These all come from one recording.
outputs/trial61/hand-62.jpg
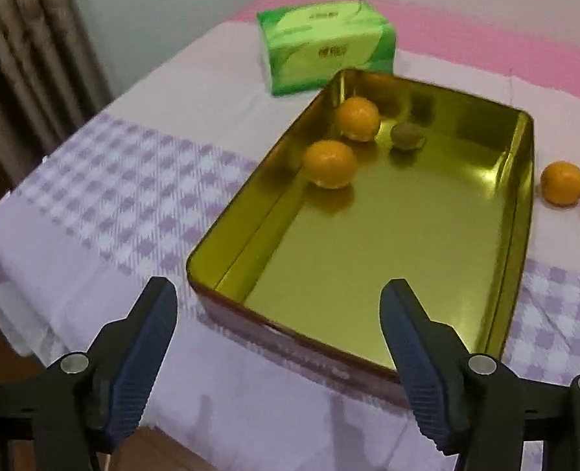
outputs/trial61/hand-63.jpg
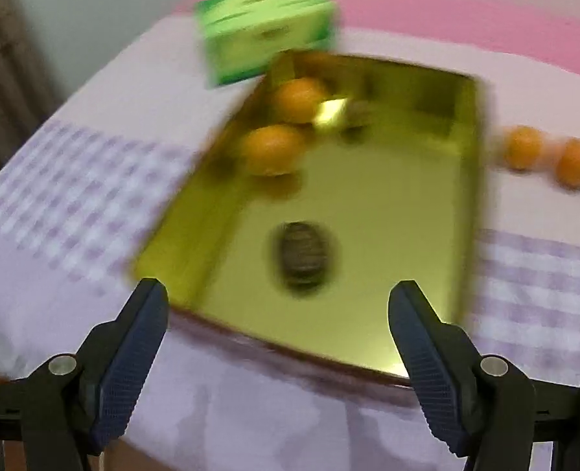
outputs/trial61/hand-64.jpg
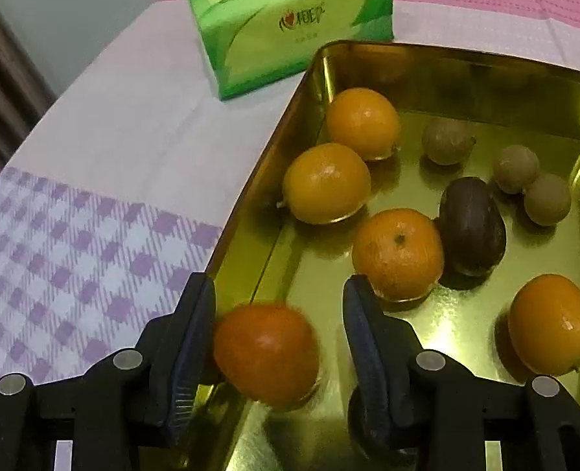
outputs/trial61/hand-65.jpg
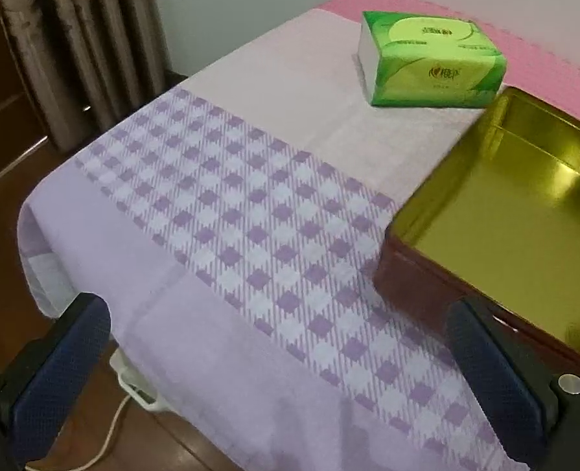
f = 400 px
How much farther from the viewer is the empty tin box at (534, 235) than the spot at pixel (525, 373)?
Close to 7.7 in.

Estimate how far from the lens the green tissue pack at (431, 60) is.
It's 12.6 in away.

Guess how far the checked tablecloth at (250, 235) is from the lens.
Around 11.2 in.

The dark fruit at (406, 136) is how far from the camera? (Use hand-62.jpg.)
Looks like 12.3 in.

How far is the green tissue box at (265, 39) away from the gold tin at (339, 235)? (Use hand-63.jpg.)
approx 8.4 in

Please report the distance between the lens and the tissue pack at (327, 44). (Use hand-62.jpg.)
Estimated at 13.9 in.

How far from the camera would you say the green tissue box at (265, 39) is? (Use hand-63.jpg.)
It's about 13.7 in away.

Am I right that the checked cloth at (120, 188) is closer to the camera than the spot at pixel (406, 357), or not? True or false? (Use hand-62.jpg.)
False.

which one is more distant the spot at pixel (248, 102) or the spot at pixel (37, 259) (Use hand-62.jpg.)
The spot at pixel (248, 102) is further away.

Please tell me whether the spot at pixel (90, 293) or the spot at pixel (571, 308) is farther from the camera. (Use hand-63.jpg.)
The more distant is the spot at pixel (90, 293).

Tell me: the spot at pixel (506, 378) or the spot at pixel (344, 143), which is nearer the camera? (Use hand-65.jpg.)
The nearer one is the spot at pixel (506, 378).

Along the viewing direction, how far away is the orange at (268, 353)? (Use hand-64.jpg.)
The camera is 5.1 in from the orange at (268, 353).

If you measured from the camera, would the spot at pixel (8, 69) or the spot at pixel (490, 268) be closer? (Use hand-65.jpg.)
That would be the spot at pixel (490, 268).

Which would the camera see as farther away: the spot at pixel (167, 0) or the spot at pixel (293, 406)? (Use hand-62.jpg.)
My answer is the spot at pixel (167, 0).

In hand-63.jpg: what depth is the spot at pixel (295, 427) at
7.7 in, roughly.

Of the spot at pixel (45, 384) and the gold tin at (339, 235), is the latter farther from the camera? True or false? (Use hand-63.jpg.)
True.

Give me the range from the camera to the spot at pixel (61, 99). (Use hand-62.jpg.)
The spot at pixel (61, 99) sits about 38.3 in away.

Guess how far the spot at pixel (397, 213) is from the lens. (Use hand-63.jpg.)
It's about 10.5 in away.

